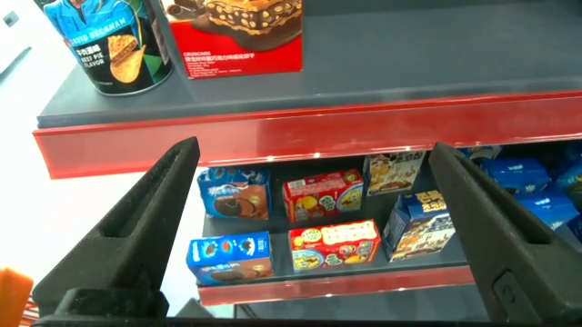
Of pixel (558,34) and pixel (71,143), the more remote from the camera is pixel (558,34).
Pixel (235,58) lies at roughly 23.2 cm from the camera.
The depth of pixel (540,18) is 29.3 cm.
As the crow flies, pixel (241,219) to pixel (235,58) is 40.1 cm.
Along the camera's viewing axis, pixel (541,21) is 28.9 cm out.
Seen from the camera, pixel (241,219) lies at a depth of 58.3 cm.
